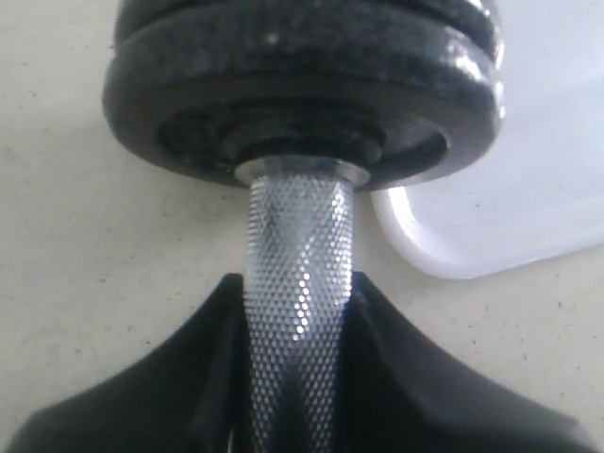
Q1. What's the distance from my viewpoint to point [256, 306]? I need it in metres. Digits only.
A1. 0.097

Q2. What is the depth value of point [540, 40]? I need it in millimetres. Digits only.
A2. 234

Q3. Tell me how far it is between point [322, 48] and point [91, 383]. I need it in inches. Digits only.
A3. 4.8

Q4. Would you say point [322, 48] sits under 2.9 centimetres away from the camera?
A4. No

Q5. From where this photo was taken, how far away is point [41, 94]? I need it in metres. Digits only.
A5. 0.155

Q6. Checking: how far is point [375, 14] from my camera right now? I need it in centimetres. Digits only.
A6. 6.6

